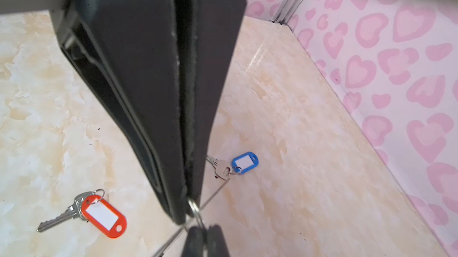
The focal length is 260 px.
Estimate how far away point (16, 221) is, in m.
0.230
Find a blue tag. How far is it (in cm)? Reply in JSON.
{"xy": [244, 162], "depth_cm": 36.5}
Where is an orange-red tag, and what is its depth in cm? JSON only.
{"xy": [97, 210], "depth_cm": 25.9}
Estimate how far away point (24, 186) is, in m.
0.249
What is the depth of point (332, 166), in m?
0.432
